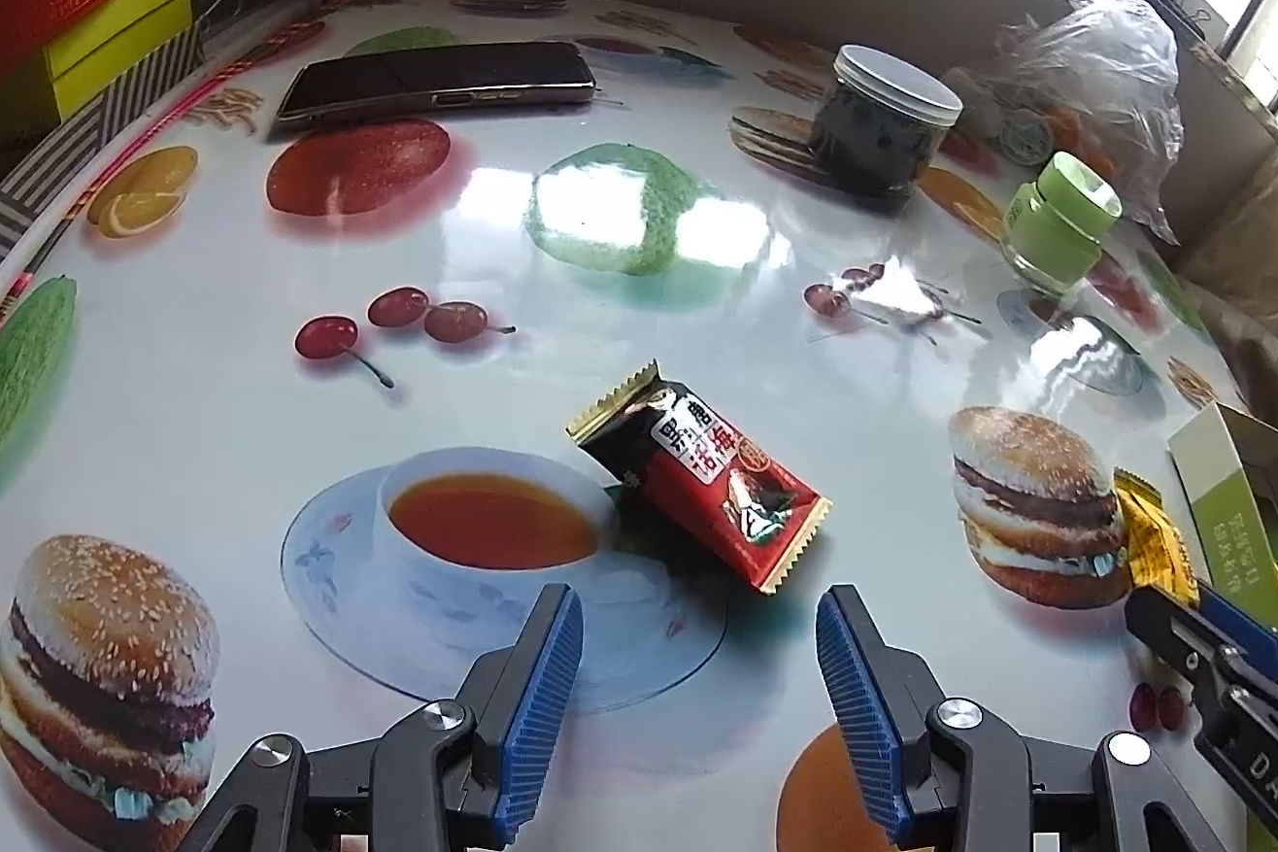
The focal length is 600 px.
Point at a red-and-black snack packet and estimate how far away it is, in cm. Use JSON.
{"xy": [698, 476], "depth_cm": 14.0}
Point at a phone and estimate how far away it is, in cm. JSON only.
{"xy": [435, 84], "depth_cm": 22.9}
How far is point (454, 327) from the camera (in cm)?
16.7
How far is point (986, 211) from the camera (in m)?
0.31
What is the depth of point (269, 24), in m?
0.28
